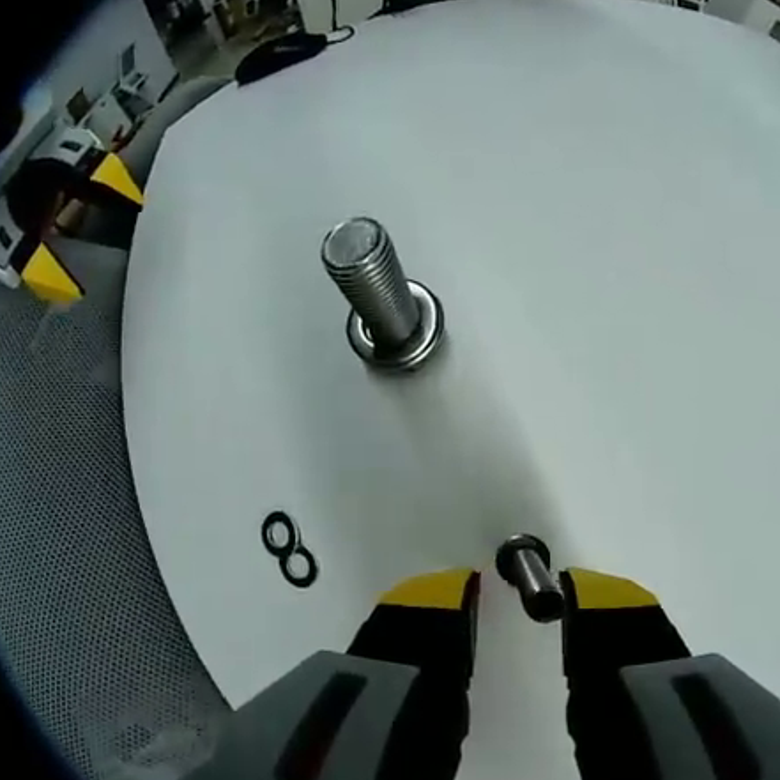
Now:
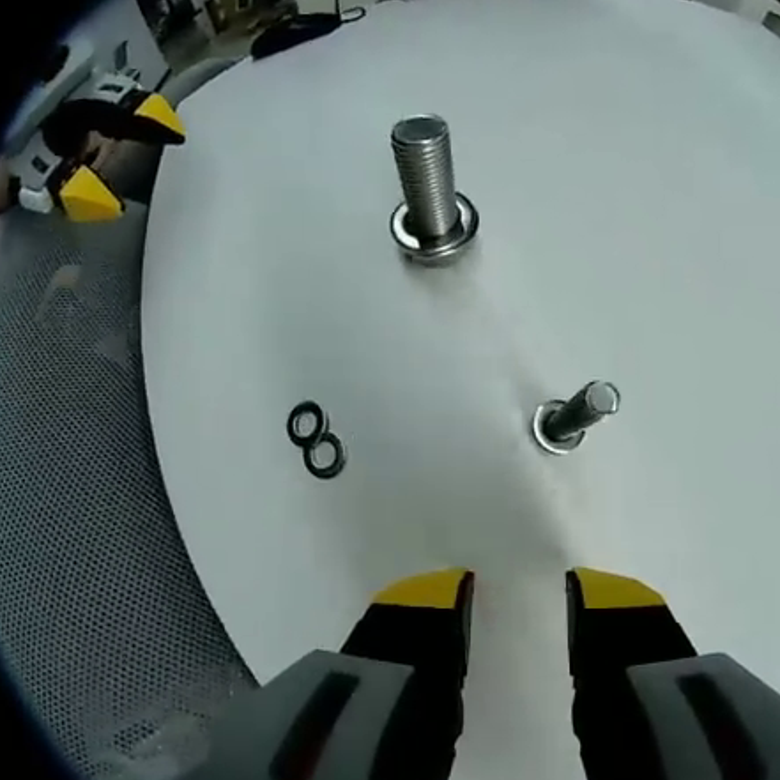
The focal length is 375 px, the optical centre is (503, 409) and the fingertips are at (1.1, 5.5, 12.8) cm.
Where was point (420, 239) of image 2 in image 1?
[378, 348]
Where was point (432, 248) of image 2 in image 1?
[393, 358]
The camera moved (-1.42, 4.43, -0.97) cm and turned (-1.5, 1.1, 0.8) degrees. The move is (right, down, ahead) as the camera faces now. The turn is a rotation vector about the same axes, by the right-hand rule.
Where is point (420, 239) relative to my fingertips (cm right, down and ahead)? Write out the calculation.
Same point in image 1: (378, 348)
Lens distortion: too large to triangulate
Depth by eye: about 14.1 cm
Right of the camera: about -3.4 cm
Down from the camera: about -7.0 cm
Offset = (right, down, depth) - fingertips = (-3.4, -7.0, 14.1) - (1.1, 5.5, 12.8) = (-4.5, -12.5, 1.3) cm
Between the fingers? no
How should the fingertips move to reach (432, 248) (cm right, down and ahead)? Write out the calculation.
Same point in image 1: (393, 358)
Lens distortion: too large to triangulate
Depth by eye: about 14.0 cm
Right of the camera: about -2.9 cm
Down from the camera: about -6.5 cm
Offset = (right, down, depth) - fingertips = (-2.9, -6.5, 14.0) - (1.1, 5.5, 12.8) = (-4.0, -12.0, 1.2) cm
Between the fingers? no
